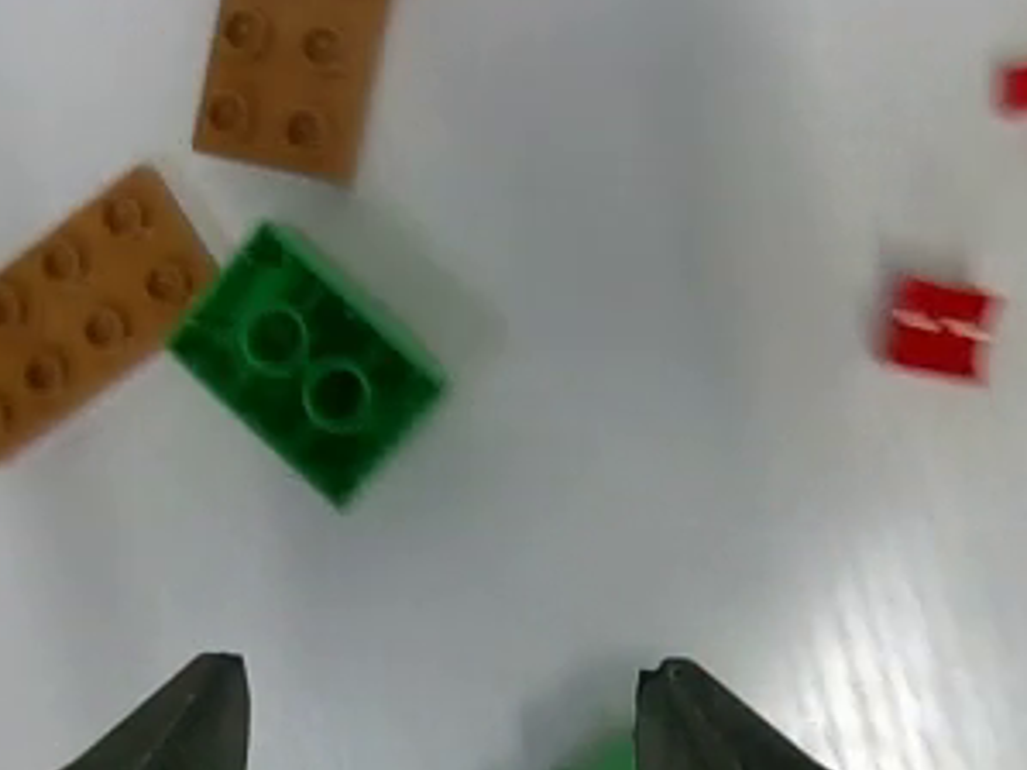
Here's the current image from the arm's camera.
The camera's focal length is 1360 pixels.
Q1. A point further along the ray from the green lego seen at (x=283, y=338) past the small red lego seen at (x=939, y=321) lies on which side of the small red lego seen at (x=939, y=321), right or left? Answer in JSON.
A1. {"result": "right"}

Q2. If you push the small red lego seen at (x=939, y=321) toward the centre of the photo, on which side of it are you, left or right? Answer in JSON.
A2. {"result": "right"}

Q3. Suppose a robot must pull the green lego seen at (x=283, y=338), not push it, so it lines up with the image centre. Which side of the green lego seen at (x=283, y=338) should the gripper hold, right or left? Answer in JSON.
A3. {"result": "right"}

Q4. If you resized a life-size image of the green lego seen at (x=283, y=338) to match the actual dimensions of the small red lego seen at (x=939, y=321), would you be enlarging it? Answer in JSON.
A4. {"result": "no"}

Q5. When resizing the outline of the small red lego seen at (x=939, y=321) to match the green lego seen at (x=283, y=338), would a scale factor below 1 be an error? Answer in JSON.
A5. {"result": "yes"}

